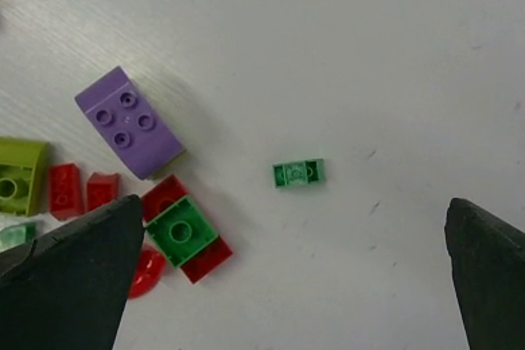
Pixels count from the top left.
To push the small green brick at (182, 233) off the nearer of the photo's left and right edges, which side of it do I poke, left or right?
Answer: Right
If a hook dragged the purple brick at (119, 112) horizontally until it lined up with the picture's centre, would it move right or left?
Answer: Right
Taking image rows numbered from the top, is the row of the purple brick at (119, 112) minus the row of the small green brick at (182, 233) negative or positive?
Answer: Negative
